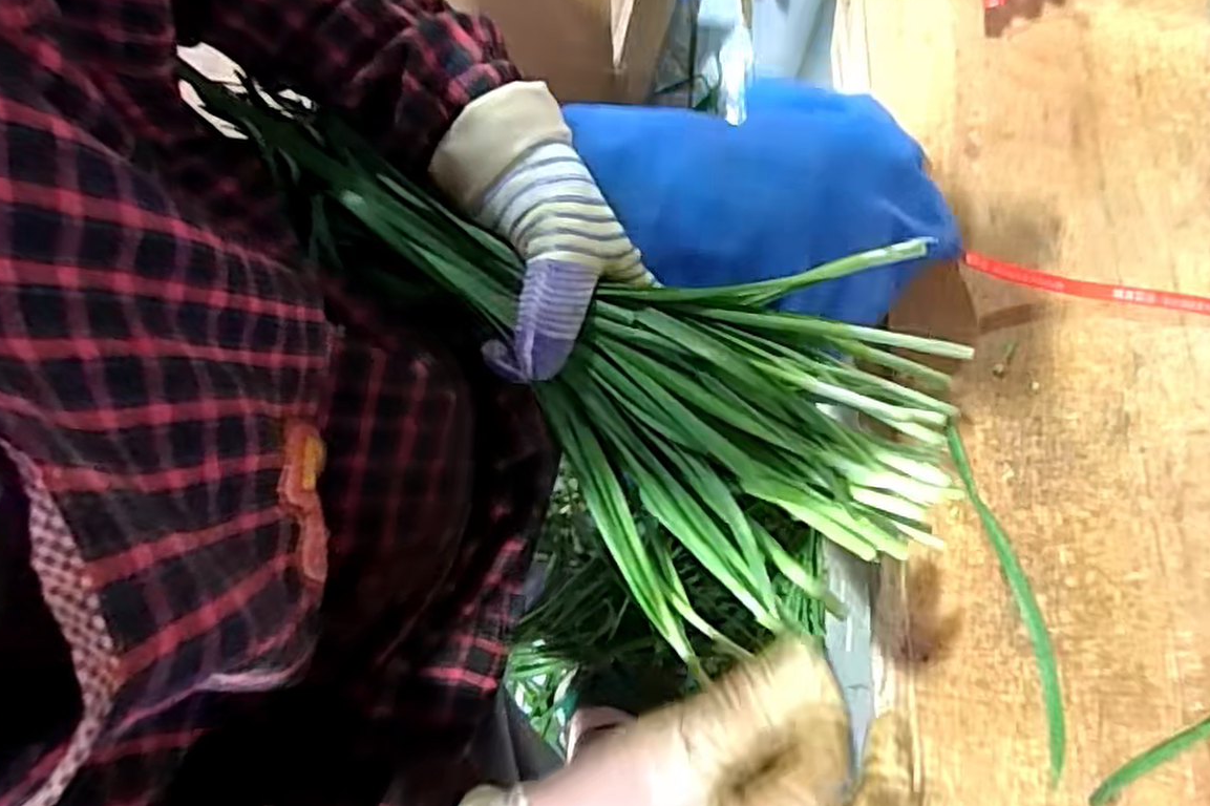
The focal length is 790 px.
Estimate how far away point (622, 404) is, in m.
0.309
